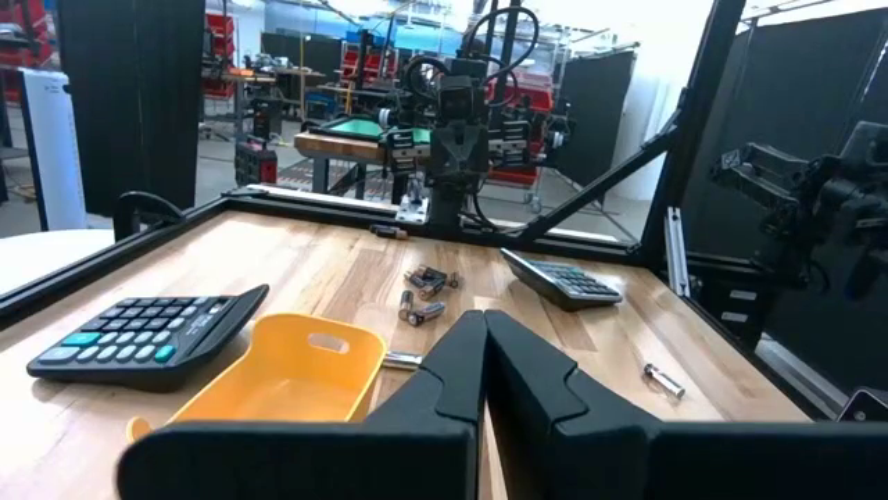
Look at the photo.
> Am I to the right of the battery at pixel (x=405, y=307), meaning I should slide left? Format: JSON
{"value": true}
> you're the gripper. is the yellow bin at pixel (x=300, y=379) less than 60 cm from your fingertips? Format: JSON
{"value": true}
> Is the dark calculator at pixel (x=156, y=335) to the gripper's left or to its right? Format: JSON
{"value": "left"}
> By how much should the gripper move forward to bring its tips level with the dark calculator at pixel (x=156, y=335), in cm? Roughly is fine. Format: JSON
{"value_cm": 22}
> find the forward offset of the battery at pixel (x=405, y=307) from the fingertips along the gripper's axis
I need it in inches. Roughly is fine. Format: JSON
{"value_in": 14}
